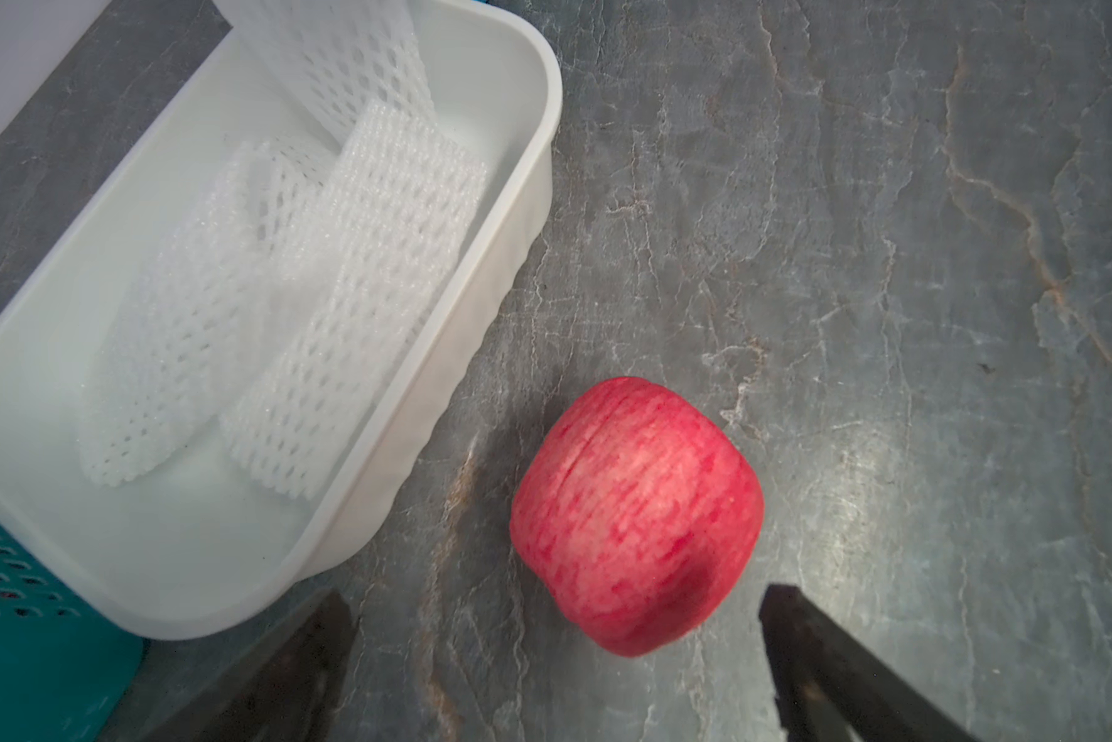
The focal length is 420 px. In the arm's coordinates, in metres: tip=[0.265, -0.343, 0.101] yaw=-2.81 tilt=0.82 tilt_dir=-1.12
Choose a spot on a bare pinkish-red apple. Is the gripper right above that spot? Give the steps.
Bare pinkish-red apple: at (636, 516)
Going straight down, the gripper lands at: (557, 596)
Gap right in the picture ≈ 0.022 m
Gap up in the picture ≈ 0.019 m
Picture right, in the arm's axes = (cos(yaw), sin(yaw)) = (cos(-2.81), sin(-2.81)) = (-0.946, -0.326)
Picture up, in the arm's axes = (-sin(yaw), cos(yaw)) = (0.326, -0.946)
Move = gap right * picture right + gap up * picture up = 0.022 * (-0.946, -0.326) + 0.019 * (0.326, -0.946) = (-0.015, -0.025) m
Goal = tip + move = (0.265, -0.343) + (-0.015, -0.025) = (0.250, -0.368) m
Length of the move = sqrt((-0.015)^2 + (-0.025)^2) = 0.029 m
Lined up (within 0.02 m)? 0.029 >= 0.02, so no
